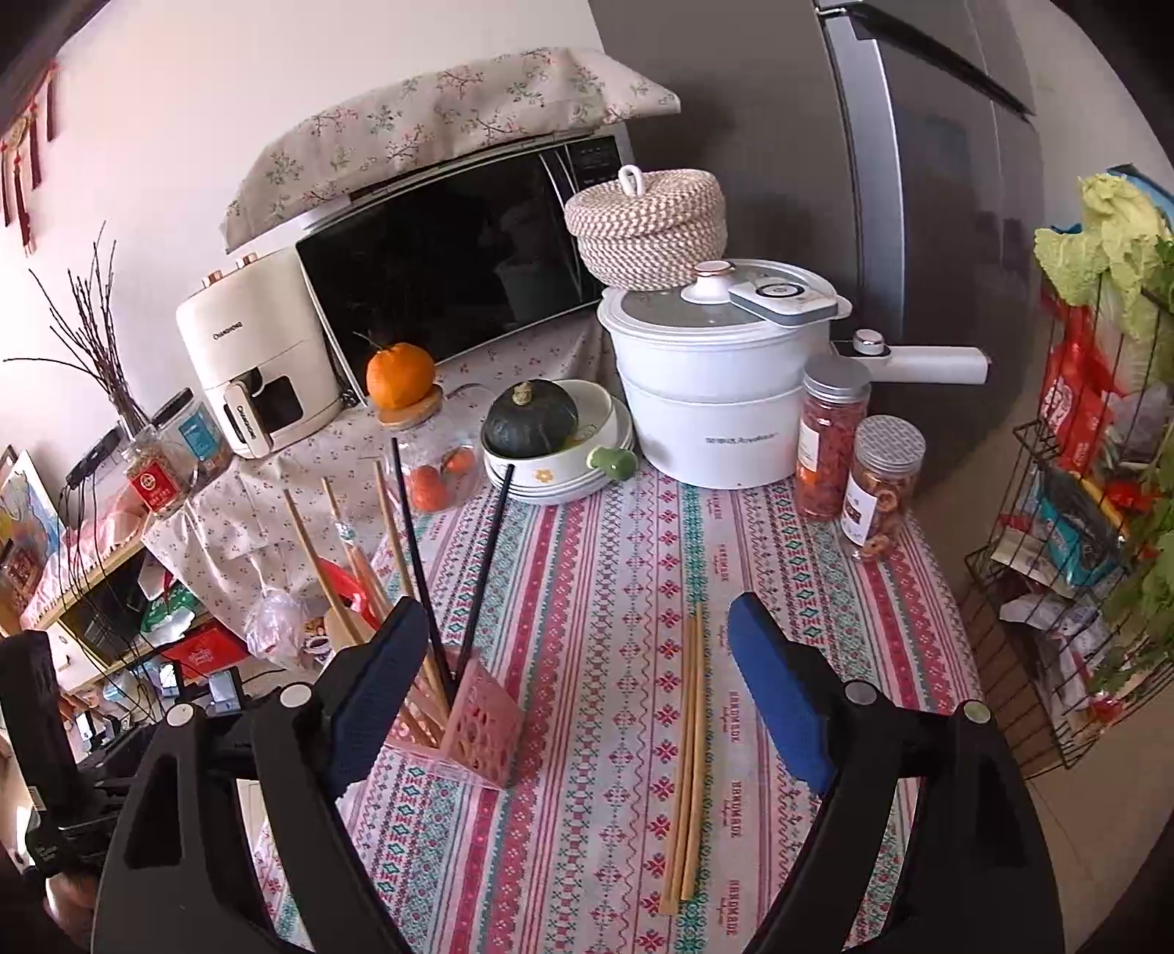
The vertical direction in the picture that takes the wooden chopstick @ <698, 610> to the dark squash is up.
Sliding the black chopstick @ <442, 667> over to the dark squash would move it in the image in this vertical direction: up.
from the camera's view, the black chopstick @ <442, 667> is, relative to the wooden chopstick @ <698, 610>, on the left.
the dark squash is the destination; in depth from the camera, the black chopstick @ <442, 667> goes farther
